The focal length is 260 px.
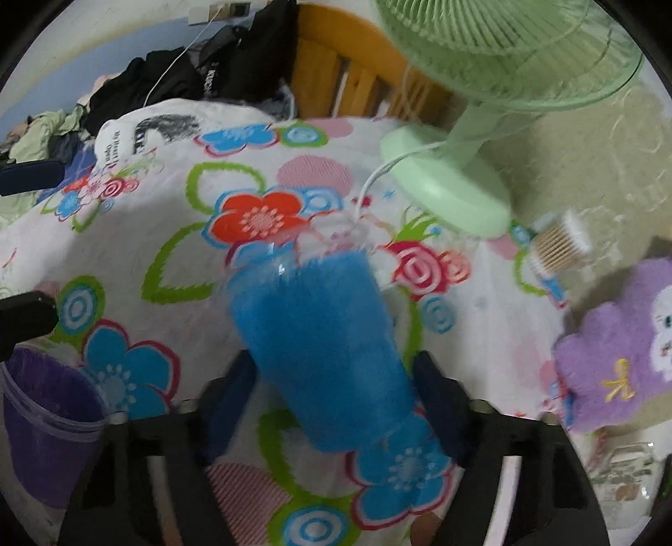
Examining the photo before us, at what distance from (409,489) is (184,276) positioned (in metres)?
0.189

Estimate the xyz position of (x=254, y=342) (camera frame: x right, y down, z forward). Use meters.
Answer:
(-0.031, 0.021, 0.096)

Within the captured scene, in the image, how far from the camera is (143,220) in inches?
5.90

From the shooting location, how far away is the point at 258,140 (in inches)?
8.33

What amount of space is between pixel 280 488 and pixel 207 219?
0.174m

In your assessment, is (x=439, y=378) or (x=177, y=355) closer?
(x=439, y=378)

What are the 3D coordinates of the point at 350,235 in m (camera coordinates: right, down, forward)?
(0.012, -0.037, 0.183)

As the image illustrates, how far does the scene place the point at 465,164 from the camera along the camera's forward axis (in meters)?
0.222

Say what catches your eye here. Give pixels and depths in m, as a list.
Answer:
- flowered tablecloth (177, 235): 0.152 m

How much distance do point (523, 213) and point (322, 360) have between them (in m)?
0.325

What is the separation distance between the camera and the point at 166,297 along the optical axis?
0.133 metres

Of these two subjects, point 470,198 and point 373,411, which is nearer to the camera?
point 373,411

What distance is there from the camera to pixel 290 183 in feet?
0.632

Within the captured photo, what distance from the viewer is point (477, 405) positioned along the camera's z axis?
0.238 ft

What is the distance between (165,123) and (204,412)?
0.474 meters

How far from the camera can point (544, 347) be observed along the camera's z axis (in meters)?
0.183

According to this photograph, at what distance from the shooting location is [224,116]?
0.391 meters

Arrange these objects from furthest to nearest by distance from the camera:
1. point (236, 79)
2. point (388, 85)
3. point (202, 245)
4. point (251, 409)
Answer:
point (236, 79), point (388, 85), point (202, 245), point (251, 409)
